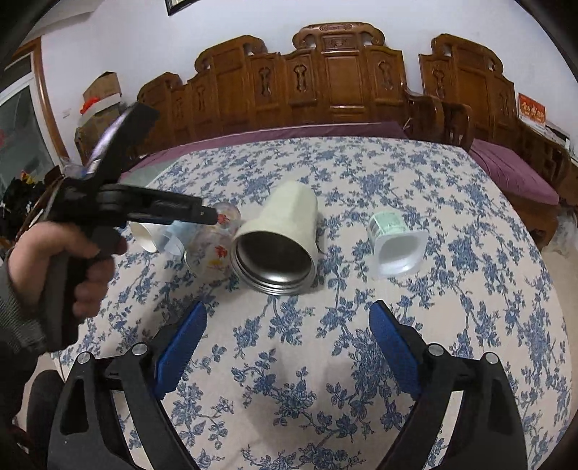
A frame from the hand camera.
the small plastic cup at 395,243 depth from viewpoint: 21.5 cm.
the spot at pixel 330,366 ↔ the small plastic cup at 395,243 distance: 13.9 cm.
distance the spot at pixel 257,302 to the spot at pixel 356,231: 16.6 cm.
